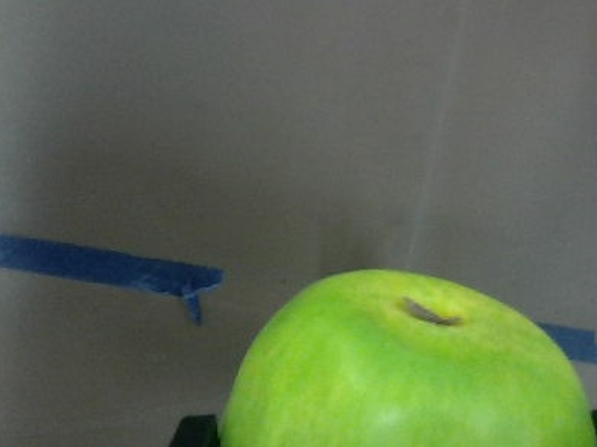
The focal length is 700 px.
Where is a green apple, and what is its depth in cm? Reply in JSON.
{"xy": [404, 412], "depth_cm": 12.9}
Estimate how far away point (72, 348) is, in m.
0.201
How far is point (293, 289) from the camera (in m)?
0.201
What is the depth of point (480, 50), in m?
0.192
